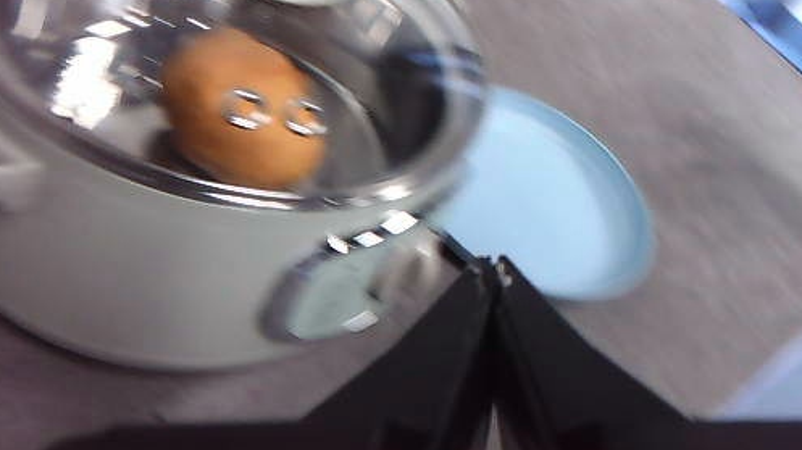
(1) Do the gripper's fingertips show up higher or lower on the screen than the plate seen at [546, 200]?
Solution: lower
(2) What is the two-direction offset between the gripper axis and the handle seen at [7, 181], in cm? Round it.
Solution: left by 16, down by 3
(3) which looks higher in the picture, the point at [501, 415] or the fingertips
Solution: the fingertips
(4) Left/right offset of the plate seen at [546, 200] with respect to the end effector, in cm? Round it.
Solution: right by 4
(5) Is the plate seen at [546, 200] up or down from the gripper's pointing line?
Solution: down
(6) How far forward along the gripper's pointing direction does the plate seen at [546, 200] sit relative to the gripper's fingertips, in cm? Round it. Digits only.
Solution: 38
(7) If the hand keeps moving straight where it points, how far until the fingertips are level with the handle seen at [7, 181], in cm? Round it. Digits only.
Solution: 11
